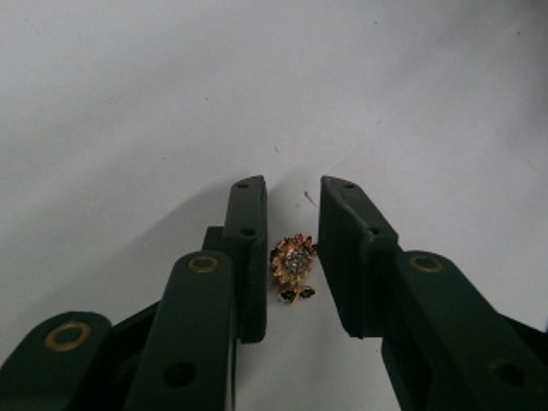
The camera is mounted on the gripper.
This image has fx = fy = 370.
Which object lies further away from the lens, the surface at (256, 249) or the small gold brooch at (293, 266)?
The small gold brooch at (293, 266).
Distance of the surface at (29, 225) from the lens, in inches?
Around 3.7 inches.
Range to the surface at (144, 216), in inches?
Around 4.1 inches.
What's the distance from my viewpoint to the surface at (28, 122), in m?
Around 0.098 meters.
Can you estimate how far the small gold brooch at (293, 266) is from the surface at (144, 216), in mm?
Around 44 millimeters.
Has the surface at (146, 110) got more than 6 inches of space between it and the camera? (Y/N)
N.
